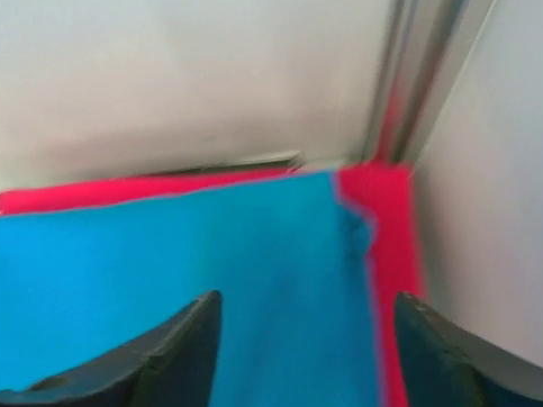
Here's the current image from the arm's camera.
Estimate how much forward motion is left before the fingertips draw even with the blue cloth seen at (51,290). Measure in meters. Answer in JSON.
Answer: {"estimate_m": 0.037}
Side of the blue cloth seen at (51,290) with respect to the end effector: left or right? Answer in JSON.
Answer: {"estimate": "left"}
